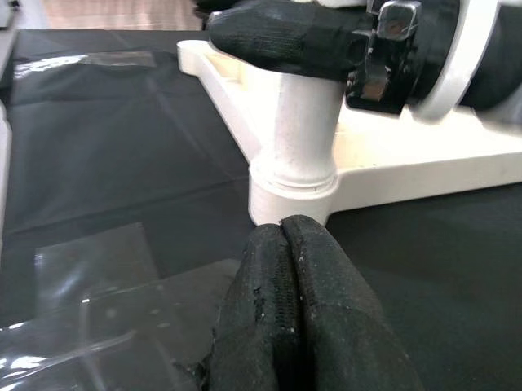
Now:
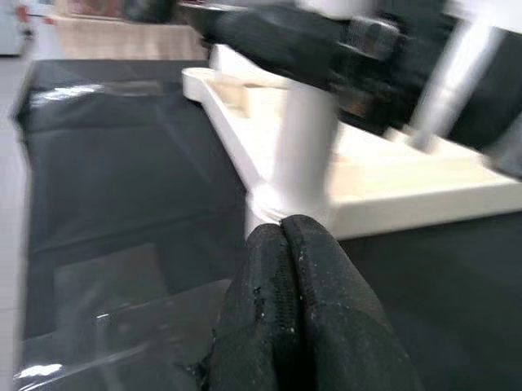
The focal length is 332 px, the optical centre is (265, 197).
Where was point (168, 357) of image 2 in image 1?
[160, 345]
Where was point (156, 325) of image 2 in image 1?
[146, 310]
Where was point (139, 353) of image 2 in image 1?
[127, 342]
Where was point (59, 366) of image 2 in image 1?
[39, 357]
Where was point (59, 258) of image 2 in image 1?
[40, 239]
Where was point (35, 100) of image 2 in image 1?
[16, 71]
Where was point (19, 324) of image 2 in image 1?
out of view
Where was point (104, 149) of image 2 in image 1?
[91, 122]
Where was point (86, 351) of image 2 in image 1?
[68, 340]
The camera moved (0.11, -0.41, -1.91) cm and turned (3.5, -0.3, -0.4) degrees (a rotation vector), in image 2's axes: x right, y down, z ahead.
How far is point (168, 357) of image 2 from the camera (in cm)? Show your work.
Same point in image 1: (160, 345)
Lens distortion: small
Corrected for the turn = (160, 345) rotated by (-3.5, 0.3, 0.4) degrees = (158, 369)
Disparity in y = 369 - 357 = 12 px
Pixels from centre = 369 - 197 = 172 px
Depth = (focal length * move down - pixels from centre * move ahead) / disparity = (332 * (-0.41) - 172 * (-1.91)) / 12 = (-136.12 - (-328.52)) / 12 = 192.4 / 12 = 16.0 cm
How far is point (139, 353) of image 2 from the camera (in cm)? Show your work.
Same point in image 1: (127, 342)
Lens distortion: small
Corrected for the turn = (127, 342) rotated by (-3.5, 0.3, 0.4) degrees = (124, 365)
Disparity in x = 124 - 139 = -15 px
Pixels from centre = 124 - 265 = -141 px
Depth = (focal length * move right - pixels from centre * move ahead) / disparity = (332 * 0.11 - (-141) * (-1.91)) / (-15) = (36.52 - 269.31) / (-15) = -232.79 / (-15) = 15.5 cm
